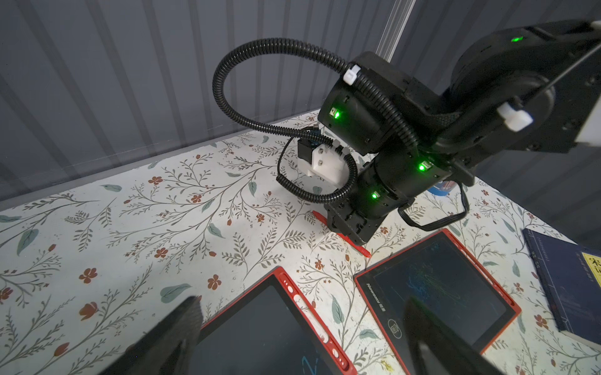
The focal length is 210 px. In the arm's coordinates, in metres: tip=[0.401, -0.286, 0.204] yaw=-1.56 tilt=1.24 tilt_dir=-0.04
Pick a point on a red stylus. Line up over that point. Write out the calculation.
Red stylus: pixel (368, 255)
Going straight down, the gripper lands at: (273, 362)
Error right in the picture ≈ 0.133 m
Error up in the picture ≈ 0.125 m
Picture right, in the arm's axes = (cos(yaw), sin(yaw)) = (cos(-1.56), sin(-1.56)) = (0.011, -1.000)
Picture up, in the arm's axes = (-sin(yaw), cos(yaw)) = (1.000, 0.011)
Move = error right × picture right + error up × picture up = 0.133 × (0.011, -1.000) + 0.125 × (1.000, 0.011) = (0.126, -0.132) m
Target = tip + move = (0.401, -0.286) + (0.126, -0.132) = (0.527, -0.418) m
Length of the move = √(0.126² + (-0.132)²) = 0.182 m
Lined up already (within 0.02 m)? 0.182 ≥ 0.02, so no
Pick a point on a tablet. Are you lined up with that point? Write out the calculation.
Tablet: pixel (435, 272)
Going straight down, the gripper lands at: (273, 362)
Error right in the picture ≈ 0.241 m
Error up in the picture ≈ 0.108 m
Picture right, in the arm's axes = (cos(yaw), sin(yaw)) = (cos(-1.56), sin(-1.56)) = (0.011, -1.000)
Picture up, in the arm's axes = (-sin(yaw), cos(yaw)) = (1.000, 0.011)
Move = error right × picture right + error up × picture up = 0.241 × (0.011, -1.000) + 0.108 × (1.000, 0.011) = (0.111, -0.240) m
Target = tip + move = (0.401, -0.286) + (0.111, -0.240) = (0.512, -0.526) m
Length of the move = √(0.111² + (-0.240)²) = 0.264 m
Lined up (within 0.02 m)? 0.264 ≥ 0.02, so no
